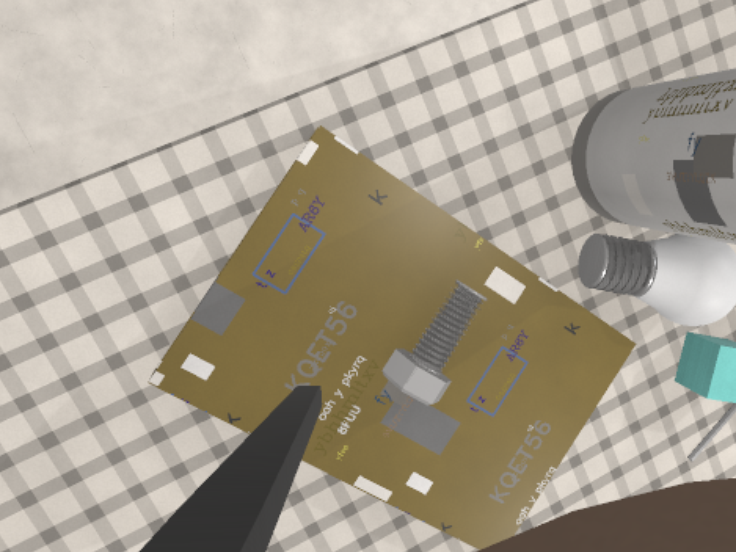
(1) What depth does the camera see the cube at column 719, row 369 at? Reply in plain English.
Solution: The distance from the camera to the cube at column 719, row 369 comes out to 0.302m.
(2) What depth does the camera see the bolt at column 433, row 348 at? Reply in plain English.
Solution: The distance from the camera to the bolt at column 433, row 348 comes out to 0.272m.
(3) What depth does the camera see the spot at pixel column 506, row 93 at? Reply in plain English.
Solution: The distance from the camera to the spot at pixel column 506, row 93 comes out to 0.292m.
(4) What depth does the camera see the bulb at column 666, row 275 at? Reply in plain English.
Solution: The distance from the camera to the bulb at column 666, row 275 comes out to 0.279m.
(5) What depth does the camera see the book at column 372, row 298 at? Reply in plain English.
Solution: The distance from the camera to the book at column 372, row 298 comes out to 0.283m.
